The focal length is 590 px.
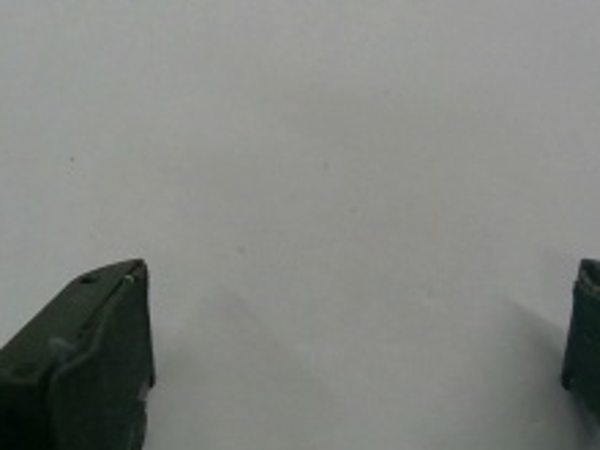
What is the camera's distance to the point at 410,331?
0.362ft

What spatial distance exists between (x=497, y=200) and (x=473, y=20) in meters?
0.055

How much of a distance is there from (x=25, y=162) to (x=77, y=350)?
0.077 meters

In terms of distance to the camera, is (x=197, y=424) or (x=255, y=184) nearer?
(x=197, y=424)

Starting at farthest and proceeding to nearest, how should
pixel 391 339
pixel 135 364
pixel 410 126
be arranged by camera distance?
1. pixel 410 126
2. pixel 391 339
3. pixel 135 364

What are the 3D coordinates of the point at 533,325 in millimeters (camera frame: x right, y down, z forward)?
(44, 19, 111)

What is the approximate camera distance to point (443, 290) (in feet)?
0.375

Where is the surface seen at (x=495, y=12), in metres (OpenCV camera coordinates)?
(0.050, -0.054, 0.155)

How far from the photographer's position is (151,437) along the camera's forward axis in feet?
0.334

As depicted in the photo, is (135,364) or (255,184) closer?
(135,364)

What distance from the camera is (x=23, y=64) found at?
0.476 feet

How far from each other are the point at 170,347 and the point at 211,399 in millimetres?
13

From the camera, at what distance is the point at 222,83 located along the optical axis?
5.56 inches

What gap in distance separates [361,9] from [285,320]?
8.7 cm

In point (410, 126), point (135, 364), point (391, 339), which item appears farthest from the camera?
point (410, 126)

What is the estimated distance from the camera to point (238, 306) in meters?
0.113

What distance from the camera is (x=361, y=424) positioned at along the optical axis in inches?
3.96

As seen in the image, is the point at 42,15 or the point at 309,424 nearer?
the point at 309,424

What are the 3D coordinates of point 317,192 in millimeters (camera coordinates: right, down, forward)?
(4, -7, 125)

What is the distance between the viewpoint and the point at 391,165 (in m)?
0.129

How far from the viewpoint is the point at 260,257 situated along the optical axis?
0.388ft

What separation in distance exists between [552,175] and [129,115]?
94mm

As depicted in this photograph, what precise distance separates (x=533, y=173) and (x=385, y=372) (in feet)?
0.182
